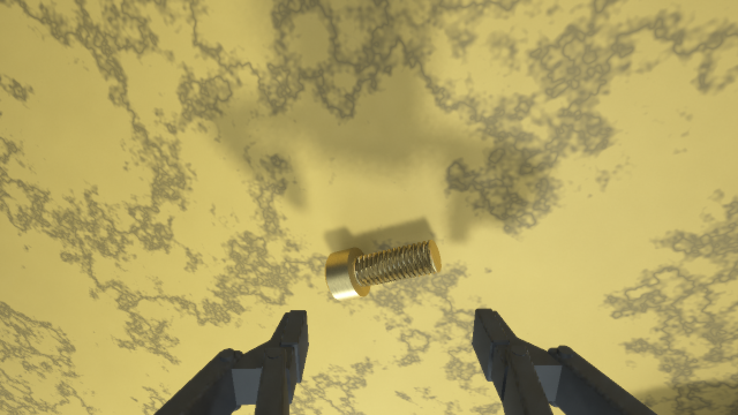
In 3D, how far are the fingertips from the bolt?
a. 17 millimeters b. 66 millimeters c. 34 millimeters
c
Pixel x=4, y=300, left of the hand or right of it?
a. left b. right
a
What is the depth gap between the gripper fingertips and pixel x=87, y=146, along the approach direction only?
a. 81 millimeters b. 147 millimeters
a
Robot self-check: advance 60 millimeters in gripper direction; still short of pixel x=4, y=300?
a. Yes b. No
a
